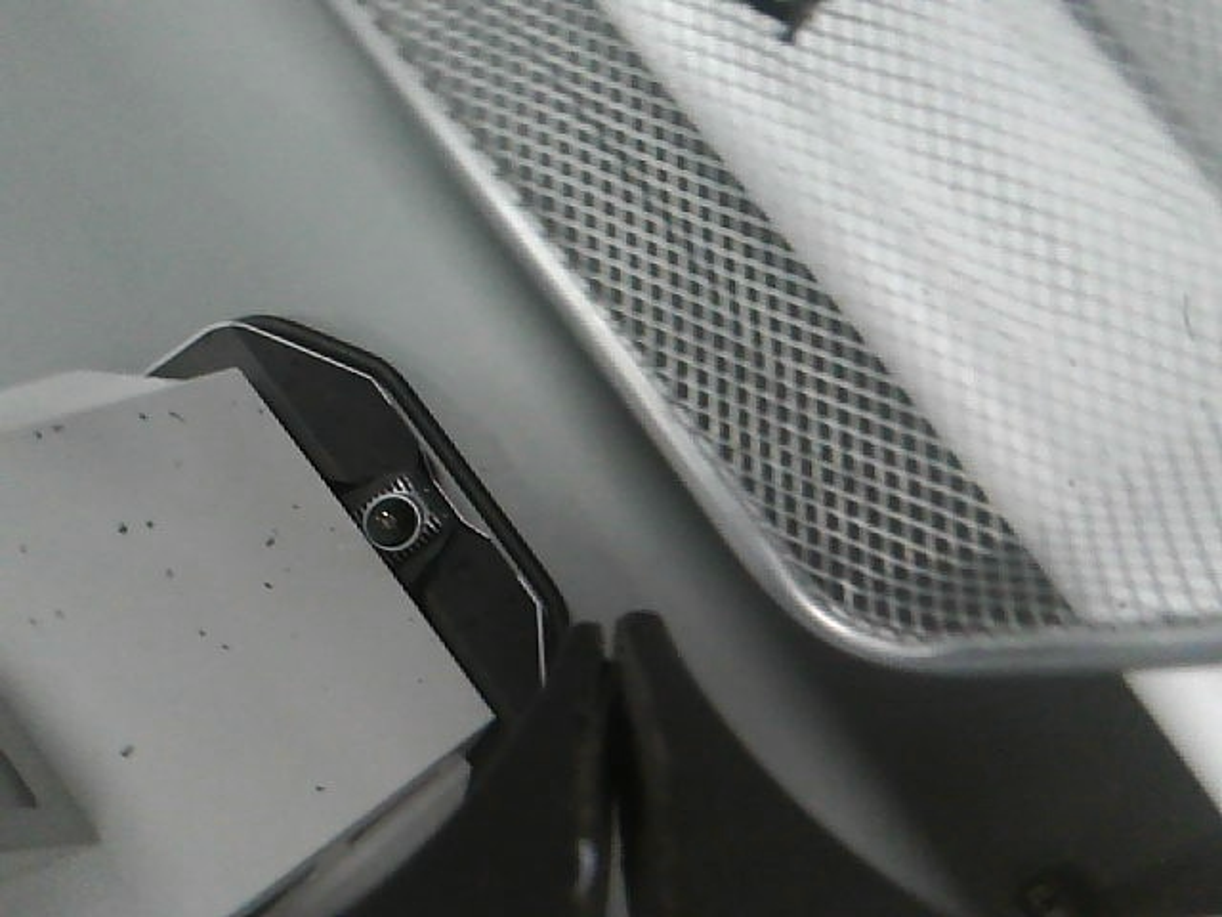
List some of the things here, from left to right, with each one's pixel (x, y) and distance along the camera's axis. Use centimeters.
- white paper sheet: [199, 639], 56.5 cm
- metal mesh tray: [791, 432], 17.1 cm

